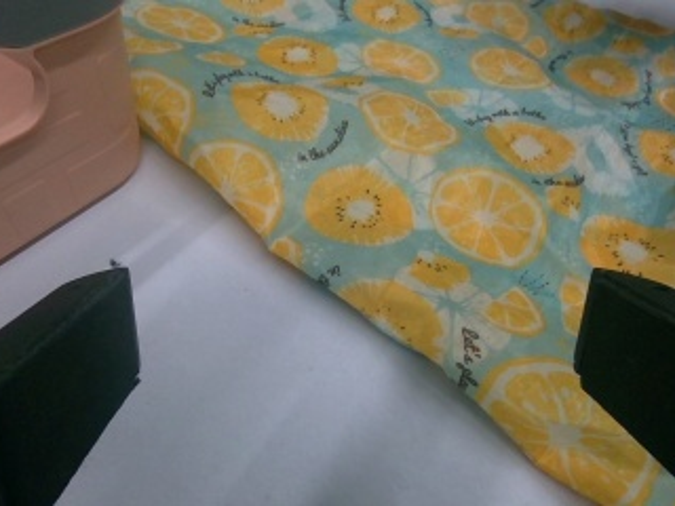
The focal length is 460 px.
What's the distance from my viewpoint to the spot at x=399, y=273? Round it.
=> Roughly 17 cm
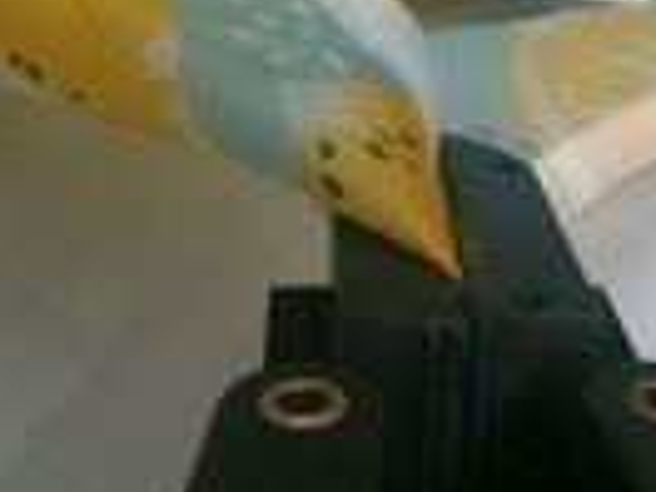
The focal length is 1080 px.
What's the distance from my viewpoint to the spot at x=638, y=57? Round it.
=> Roughly 14 cm
